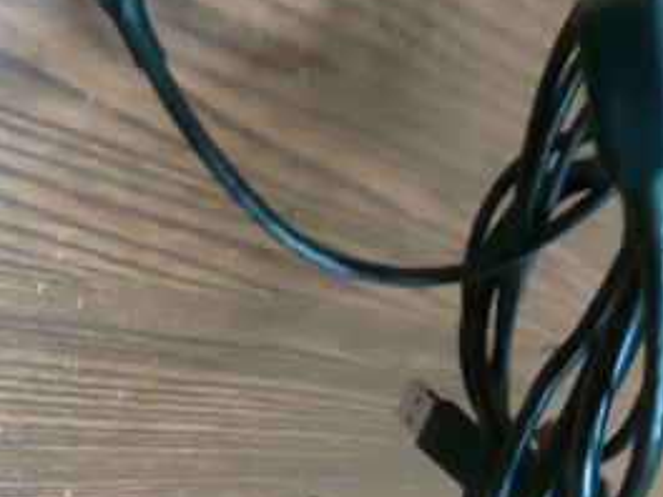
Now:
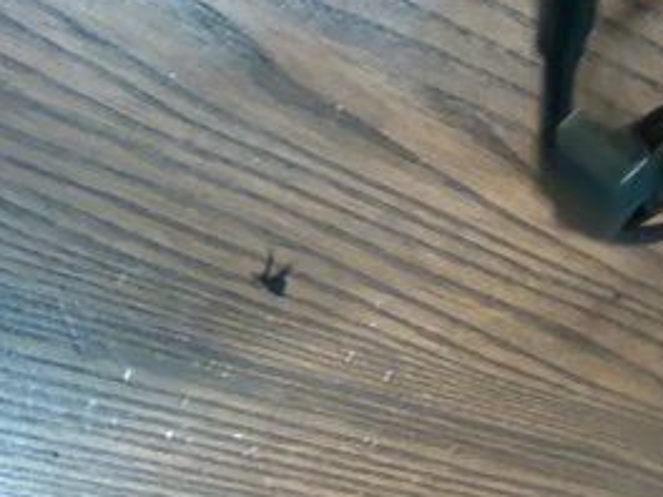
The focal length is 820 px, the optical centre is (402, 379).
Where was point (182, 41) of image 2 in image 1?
out of view
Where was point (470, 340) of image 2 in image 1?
[158, 261]
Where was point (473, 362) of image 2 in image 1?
[163, 282]
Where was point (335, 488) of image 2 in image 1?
[40, 414]
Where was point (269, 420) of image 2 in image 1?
out of view
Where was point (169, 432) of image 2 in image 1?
out of view
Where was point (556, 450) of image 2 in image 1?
[250, 351]
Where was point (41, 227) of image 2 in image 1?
out of view
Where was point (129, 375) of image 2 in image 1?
out of view
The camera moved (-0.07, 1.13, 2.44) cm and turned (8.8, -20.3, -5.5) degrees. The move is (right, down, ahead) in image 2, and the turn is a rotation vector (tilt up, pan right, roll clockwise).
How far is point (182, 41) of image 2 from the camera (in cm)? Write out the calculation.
Match in image 1: out of view, so can't triangulate
Estimated depth ≈ 15.4 cm
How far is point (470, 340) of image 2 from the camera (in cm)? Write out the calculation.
Match in image 1: (158, 261)
Lens distortion: small
Corrected for the turn = (158, 261) rotated by (-8.8, 20.3, 5.5) degrees = (462, 383)
Shift in y = 383 - 340 = 43 px
Pixels from centre = 383 - 379 = 4 px
Depth = (focal length * move down - pixels from centre * move ahead) / shift = (820 * 1.13 - 4 * 2.44) / 43 = (926.6 - 9.76) / 43 = 916.84 / 43 = 21.3 cm
